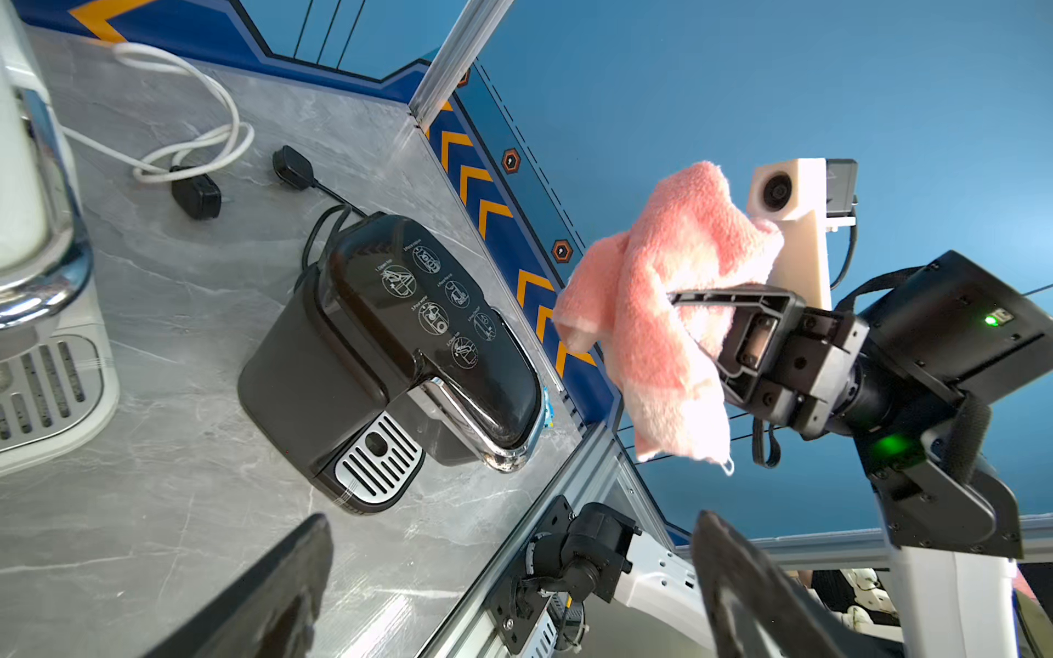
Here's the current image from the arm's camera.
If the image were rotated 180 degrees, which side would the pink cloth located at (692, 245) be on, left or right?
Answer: Left
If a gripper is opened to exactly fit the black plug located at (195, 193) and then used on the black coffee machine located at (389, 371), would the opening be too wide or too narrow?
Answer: Too narrow
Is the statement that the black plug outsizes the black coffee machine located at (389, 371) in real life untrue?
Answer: Yes
